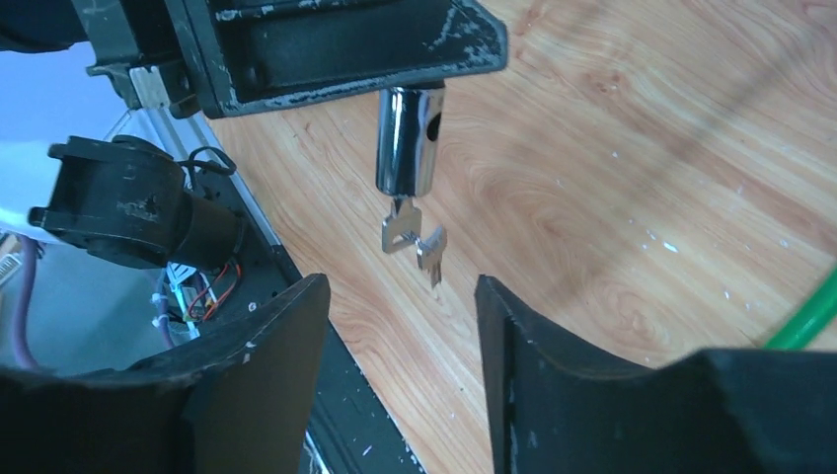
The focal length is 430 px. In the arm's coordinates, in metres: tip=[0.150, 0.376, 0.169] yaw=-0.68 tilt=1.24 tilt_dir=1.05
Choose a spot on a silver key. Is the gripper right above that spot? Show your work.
Silver key: at (400, 231)
Where the gripper would land: (503, 330)
Offset right in the picture ≈ -0.002 m
Offset up in the picture ≈ 0.022 m
Picture right, in the arm's axes = (cos(yaw), sin(yaw)) = (cos(-0.68), sin(-0.68)) = (0.778, -0.629)
Picture up, in the arm's axes = (-sin(yaw), cos(yaw)) = (0.629, 0.778)
Move = offset right × picture right + offset up × picture up = -0.002 × (0.778, -0.629) + 0.022 × (0.629, 0.778) = (0.012, 0.018) m
Target = tip + move = (0.150, 0.376) + (0.012, 0.018) = (0.162, 0.394) m
Distance to move = √(0.012² + 0.018²) = 0.022 m
Lined up (within 0.02 m)? 0.022 ≥ 0.02, so no
